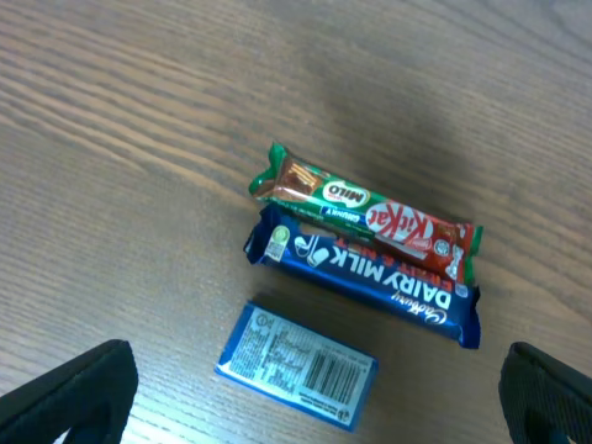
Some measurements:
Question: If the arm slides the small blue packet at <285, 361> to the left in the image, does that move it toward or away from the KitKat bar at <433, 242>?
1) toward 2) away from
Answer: 2

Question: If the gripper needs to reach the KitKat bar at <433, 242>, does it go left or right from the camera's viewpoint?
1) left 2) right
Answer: 2

